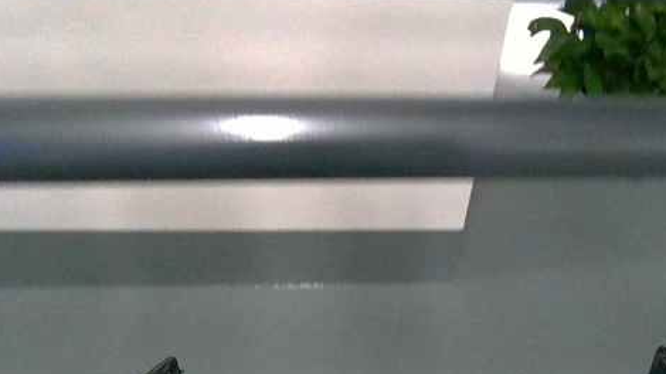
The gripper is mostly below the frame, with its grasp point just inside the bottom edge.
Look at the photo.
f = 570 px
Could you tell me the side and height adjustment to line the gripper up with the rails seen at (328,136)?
Left 0.6 inches; up 0.7 inches
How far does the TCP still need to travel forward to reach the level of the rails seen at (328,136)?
2.6 inches
